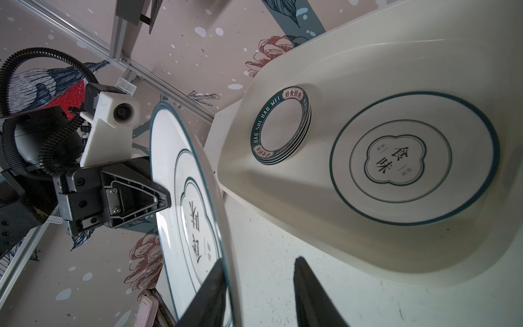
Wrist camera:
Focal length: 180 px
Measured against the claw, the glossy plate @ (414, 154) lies right.
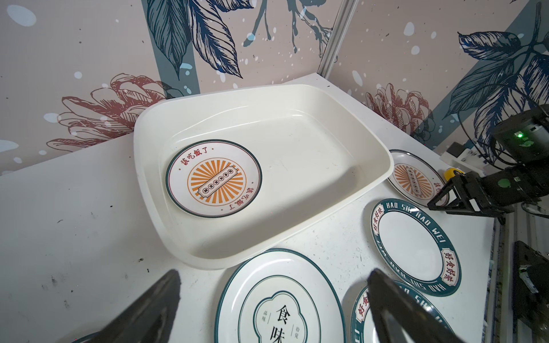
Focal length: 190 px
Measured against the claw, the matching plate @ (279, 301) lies right.
